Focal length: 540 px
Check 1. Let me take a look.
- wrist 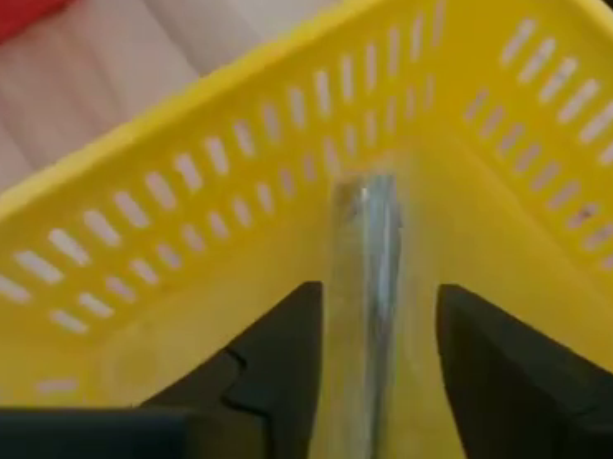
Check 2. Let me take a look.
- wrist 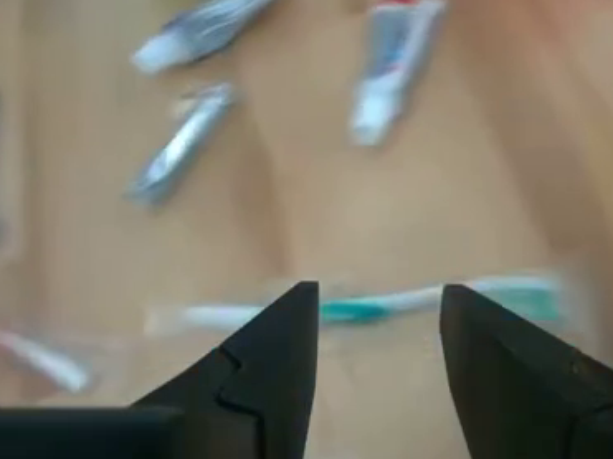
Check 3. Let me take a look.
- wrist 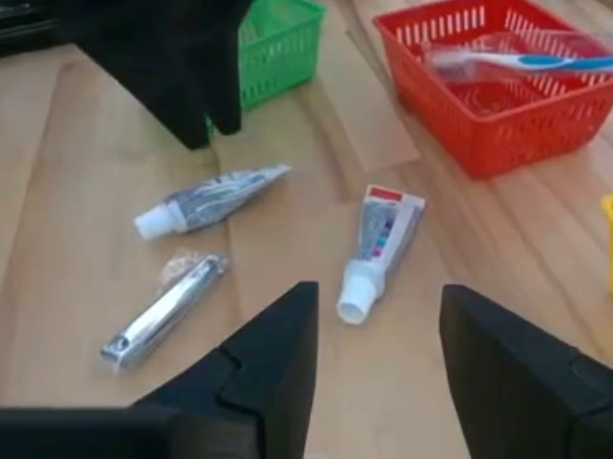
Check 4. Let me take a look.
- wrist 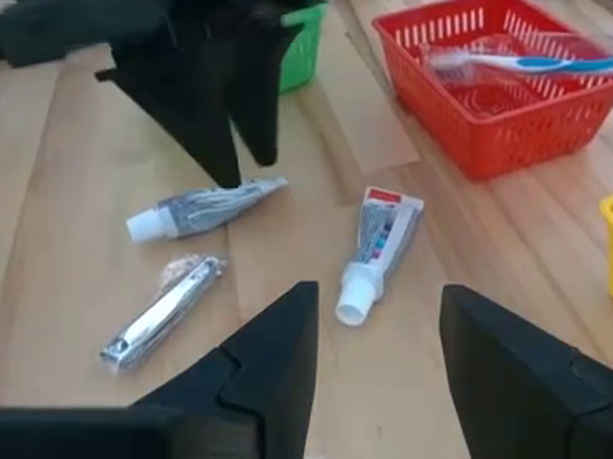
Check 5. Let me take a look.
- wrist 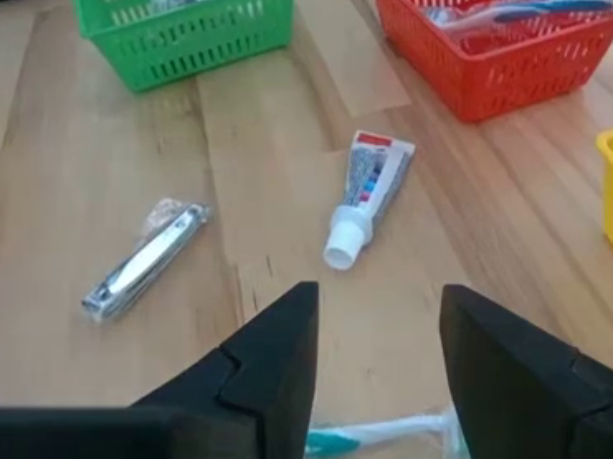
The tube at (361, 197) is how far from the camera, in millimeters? It's 270 millimeters away.
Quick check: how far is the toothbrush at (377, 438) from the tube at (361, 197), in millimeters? Straight line: 115 millimeters.
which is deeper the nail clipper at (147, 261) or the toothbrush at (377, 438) It would be the nail clipper.
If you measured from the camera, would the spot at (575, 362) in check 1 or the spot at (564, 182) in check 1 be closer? The spot at (575, 362) in check 1 sits closer.
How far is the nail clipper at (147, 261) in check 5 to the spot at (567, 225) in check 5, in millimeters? Straight line: 213 millimeters.
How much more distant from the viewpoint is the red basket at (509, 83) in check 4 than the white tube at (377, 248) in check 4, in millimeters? 70 millimeters.
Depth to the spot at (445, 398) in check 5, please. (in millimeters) It's roughly 218 millimeters from the lens.
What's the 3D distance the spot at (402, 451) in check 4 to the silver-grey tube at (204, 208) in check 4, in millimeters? That's roughly 181 millimeters.
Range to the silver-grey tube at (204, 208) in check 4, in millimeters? It's about 331 millimeters away.
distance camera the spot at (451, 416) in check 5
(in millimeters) 209 millimeters.
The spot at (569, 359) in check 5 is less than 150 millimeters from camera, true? Yep
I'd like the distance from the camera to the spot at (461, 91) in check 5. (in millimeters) I'd estimate 302 millimeters.
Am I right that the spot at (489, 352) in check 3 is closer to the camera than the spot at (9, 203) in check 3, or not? Yep
